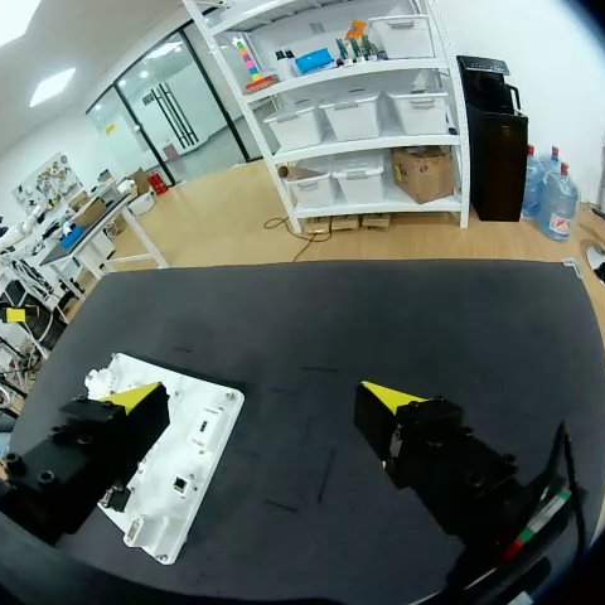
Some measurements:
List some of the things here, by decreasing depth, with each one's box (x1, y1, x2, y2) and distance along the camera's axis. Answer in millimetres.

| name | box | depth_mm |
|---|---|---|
| cardboard box | [127, 169, 150, 195] | 3266 |
| cardboard box | [331, 214, 359, 231] | 1534 |
| cardboard box | [73, 199, 106, 229] | 1496 |
| white storage bin | [285, 158, 338, 208] | 1478 |
| white workbench | [40, 193, 169, 300] | 1437 |
| cardboard box | [362, 213, 392, 229] | 1433 |
| white metal shelf | [294, 180, 461, 218] | 1334 |
| white storage bin | [333, 151, 384, 204] | 1294 |
| white storage bin | [263, 100, 323, 150] | 1210 |
| cardboard box | [392, 146, 455, 203] | 1110 |
| white metal shelf | [274, 122, 461, 164] | 1020 |
| white storage bin | [319, 88, 381, 141] | 997 |
| white storage bin | [387, 92, 447, 135] | 861 |
| white plastic panel | [86, 354, 245, 565] | 242 |

